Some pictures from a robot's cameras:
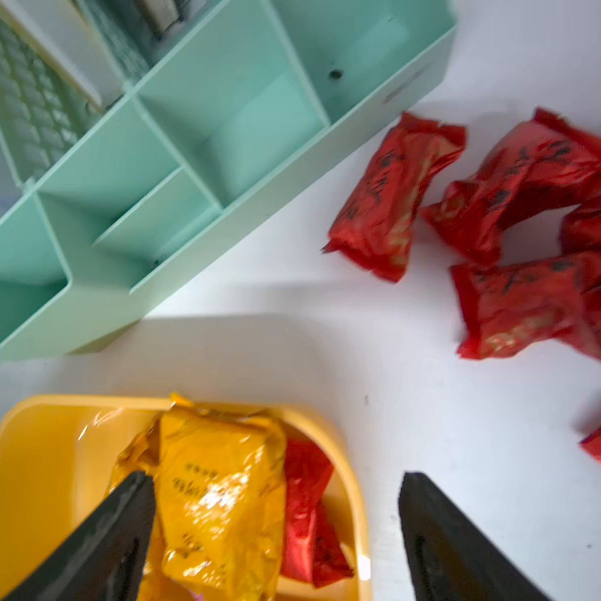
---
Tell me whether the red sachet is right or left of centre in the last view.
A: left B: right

B

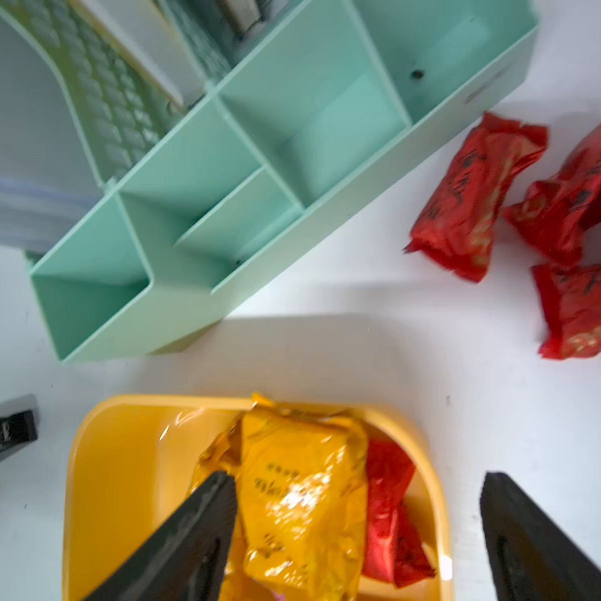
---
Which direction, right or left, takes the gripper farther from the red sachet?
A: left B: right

A

